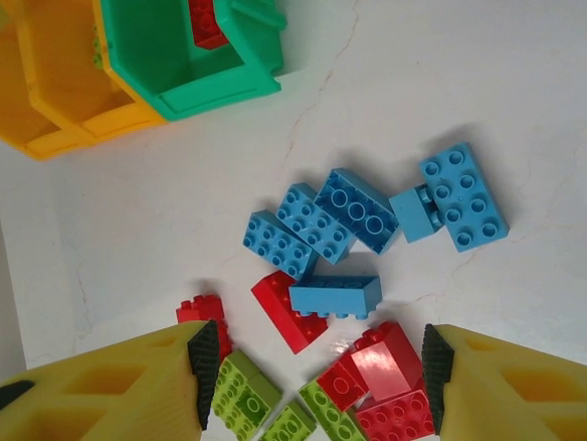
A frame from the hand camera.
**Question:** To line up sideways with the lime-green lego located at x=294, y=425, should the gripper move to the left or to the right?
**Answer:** left

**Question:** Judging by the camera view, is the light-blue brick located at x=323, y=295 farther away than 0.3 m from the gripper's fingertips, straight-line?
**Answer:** no

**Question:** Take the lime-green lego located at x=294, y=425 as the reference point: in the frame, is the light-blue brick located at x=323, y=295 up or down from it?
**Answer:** up

